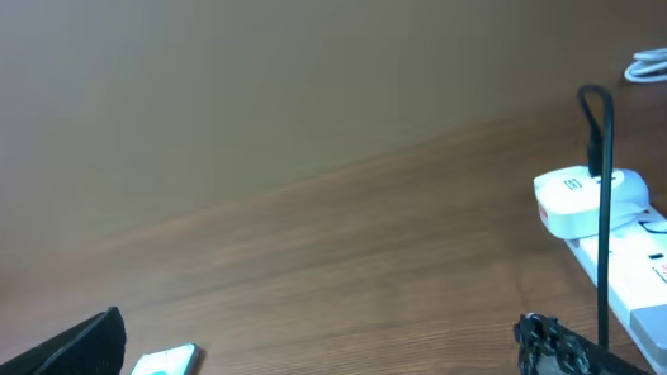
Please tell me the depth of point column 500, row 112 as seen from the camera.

587 mm

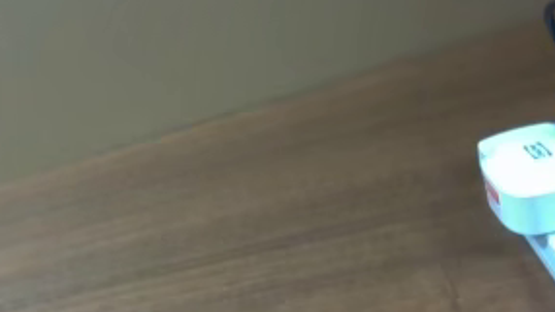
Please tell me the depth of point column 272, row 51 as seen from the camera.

607 mm

